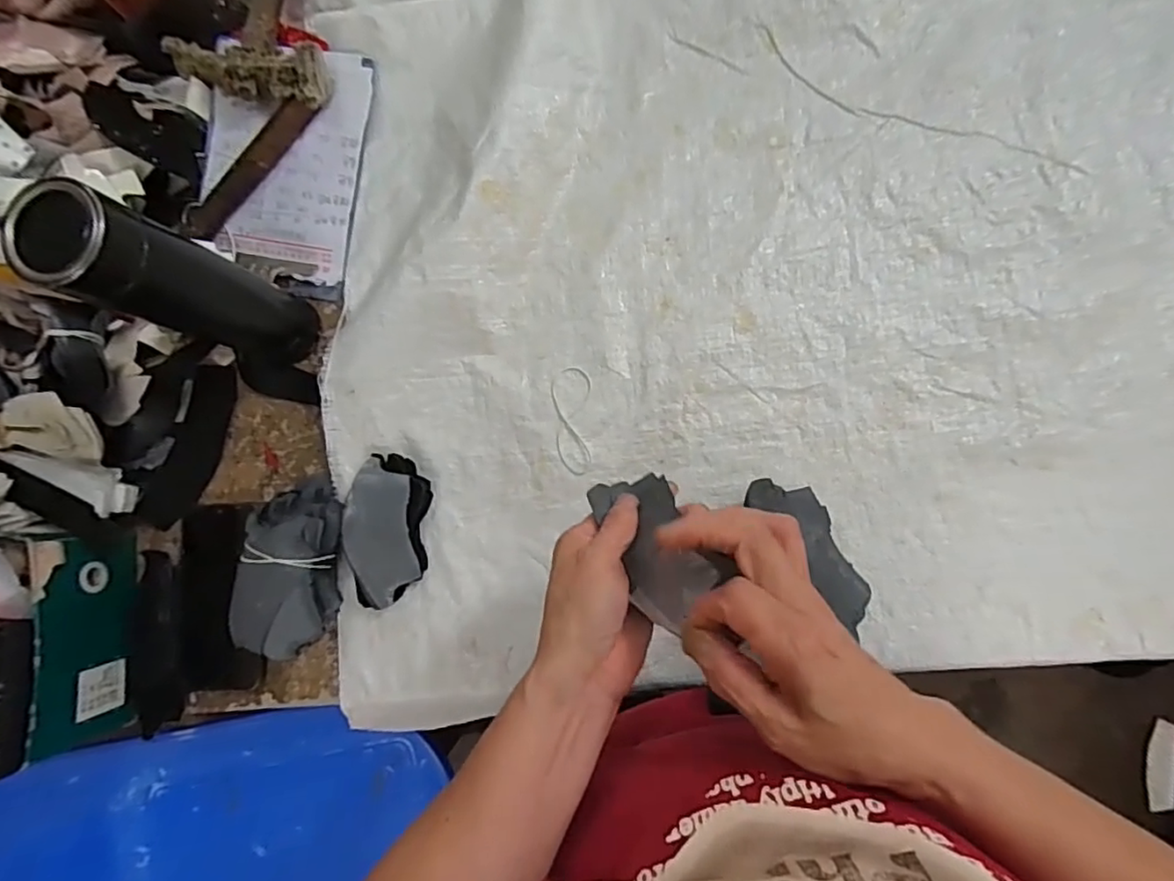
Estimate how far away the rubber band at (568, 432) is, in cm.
51.4
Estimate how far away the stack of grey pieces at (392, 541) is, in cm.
50.9
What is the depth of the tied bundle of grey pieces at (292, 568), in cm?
50.7
